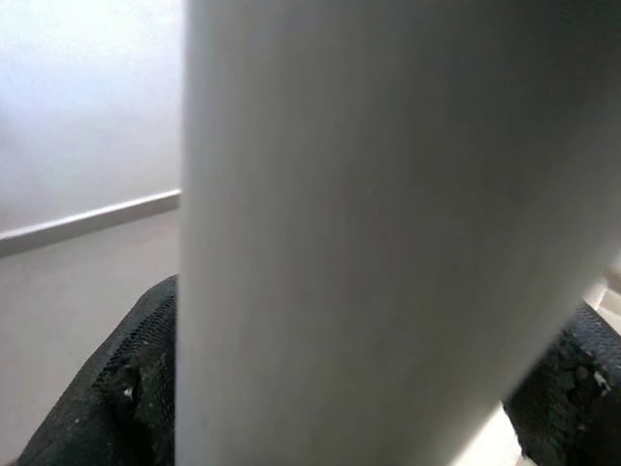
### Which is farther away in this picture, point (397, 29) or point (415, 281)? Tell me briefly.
I think point (397, 29).

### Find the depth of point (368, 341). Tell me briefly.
Somewhere near 73 millimeters.

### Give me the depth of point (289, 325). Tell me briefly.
The depth is 72 millimeters.

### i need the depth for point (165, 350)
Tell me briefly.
70 millimeters from the camera.

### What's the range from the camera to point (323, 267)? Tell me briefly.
76 millimeters or so.

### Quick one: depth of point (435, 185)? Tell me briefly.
About 82 millimeters.

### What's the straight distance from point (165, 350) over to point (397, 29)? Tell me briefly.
89 millimeters

